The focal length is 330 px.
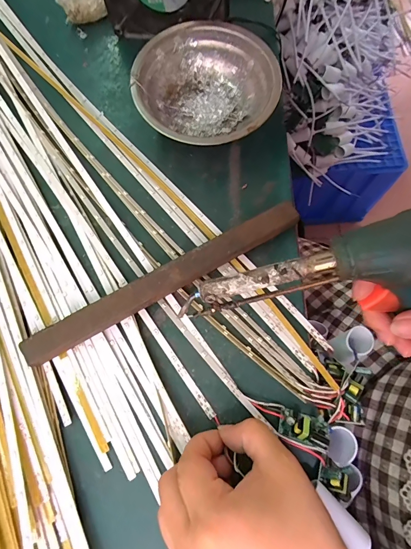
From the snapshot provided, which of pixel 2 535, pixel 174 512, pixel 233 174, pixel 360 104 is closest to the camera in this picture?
pixel 174 512

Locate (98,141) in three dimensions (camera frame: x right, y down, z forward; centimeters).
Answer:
(-10.4, -12.8, 31.5)

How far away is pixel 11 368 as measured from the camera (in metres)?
0.247

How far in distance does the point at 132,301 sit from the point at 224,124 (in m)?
0.193

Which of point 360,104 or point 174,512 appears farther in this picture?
point 360,104

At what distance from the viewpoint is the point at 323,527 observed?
0.175 meters

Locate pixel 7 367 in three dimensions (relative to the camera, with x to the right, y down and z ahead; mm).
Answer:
(-149, 70, 247)

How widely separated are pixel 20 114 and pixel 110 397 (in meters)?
0.276

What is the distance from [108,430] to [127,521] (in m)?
0.060

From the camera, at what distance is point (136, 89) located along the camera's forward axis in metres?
0.281

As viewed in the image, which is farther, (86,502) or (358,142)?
(358,142)

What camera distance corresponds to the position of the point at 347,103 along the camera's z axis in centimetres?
74.5

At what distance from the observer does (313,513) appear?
0.178m

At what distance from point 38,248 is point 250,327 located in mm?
191

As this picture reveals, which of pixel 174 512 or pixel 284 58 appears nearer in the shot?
pixel 174 512

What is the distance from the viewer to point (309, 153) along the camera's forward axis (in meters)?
0.789

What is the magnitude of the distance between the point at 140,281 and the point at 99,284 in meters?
0.043

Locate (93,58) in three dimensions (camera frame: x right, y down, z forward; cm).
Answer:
(-11.9, -23.0, 34.8)

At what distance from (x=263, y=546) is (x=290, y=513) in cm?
2.1

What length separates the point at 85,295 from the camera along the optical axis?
0.270 m

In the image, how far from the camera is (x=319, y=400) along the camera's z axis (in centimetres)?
24.1

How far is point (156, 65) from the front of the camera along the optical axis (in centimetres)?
30.6

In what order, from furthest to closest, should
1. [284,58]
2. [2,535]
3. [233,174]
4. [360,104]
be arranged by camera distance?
[360,104] > [284,58] > [233,174] > [2,535]
